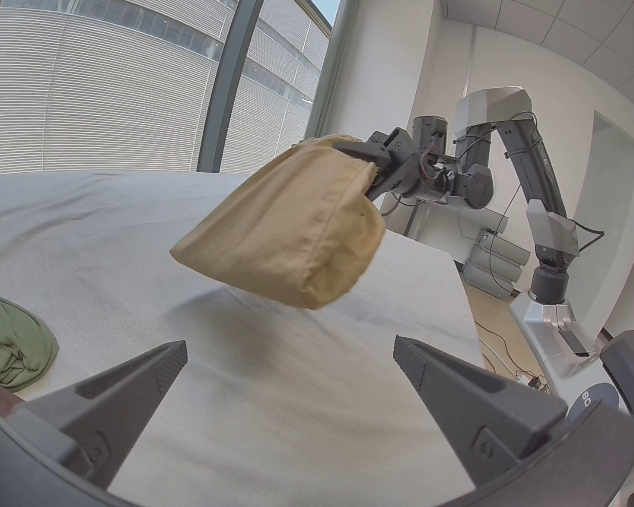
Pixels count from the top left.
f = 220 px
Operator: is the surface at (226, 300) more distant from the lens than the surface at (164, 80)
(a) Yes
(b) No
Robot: (b) No
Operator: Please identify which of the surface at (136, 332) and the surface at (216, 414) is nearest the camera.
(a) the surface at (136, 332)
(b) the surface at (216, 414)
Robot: (b) the surface at (216, 414)
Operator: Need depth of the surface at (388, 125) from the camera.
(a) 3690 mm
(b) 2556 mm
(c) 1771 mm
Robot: (c) 1771 mm
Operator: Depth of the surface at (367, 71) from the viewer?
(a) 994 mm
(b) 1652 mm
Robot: (b) 1652 mm
